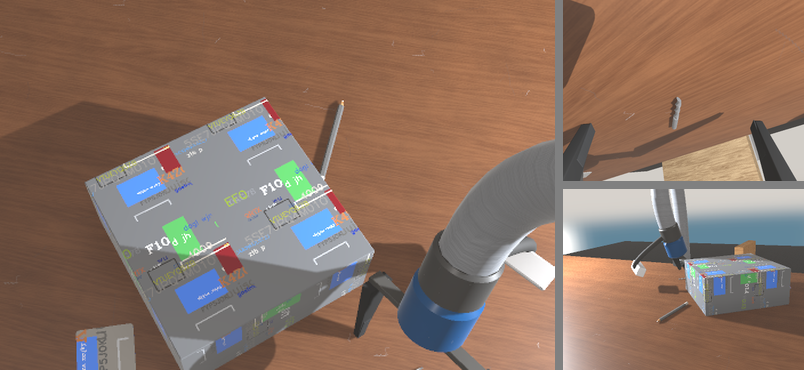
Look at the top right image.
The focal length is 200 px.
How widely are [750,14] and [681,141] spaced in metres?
0.19

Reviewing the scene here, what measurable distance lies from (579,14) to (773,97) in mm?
144

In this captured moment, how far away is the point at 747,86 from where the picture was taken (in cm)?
12.9

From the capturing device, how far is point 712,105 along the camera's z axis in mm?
148

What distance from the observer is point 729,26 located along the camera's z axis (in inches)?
2.94

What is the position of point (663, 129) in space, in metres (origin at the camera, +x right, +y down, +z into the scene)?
(-0.018, 0.035, 0.182)

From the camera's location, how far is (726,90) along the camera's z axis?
0.13m

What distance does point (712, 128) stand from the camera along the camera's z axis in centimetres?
20.9

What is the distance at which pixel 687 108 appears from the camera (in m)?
0.15

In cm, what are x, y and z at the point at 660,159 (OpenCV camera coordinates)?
(-3.8, 11.3, 33.4)

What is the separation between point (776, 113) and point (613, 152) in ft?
0.59

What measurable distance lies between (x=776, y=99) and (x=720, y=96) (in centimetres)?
5.9

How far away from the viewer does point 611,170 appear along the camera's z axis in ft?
1.11

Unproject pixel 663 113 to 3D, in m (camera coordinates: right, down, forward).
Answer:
(-0.014, 0.016, 0.145)

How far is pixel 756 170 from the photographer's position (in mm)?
1139

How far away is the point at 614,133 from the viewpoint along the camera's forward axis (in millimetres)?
166
